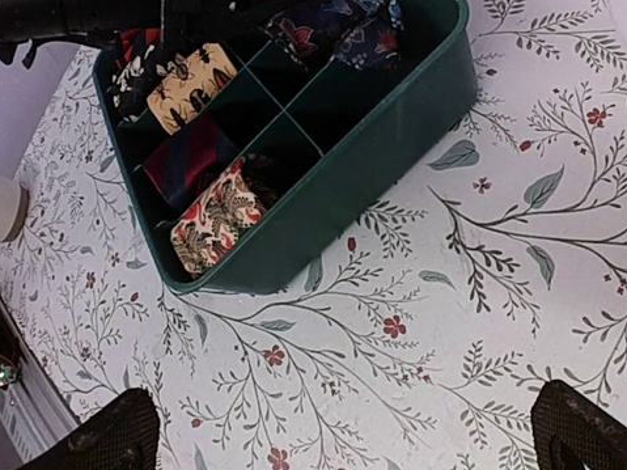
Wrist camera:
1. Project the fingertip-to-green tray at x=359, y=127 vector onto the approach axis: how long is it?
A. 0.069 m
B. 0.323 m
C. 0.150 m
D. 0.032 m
C.
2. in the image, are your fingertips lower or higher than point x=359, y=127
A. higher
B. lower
B.
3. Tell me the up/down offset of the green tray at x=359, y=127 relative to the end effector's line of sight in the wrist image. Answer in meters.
Up by 0.019 m
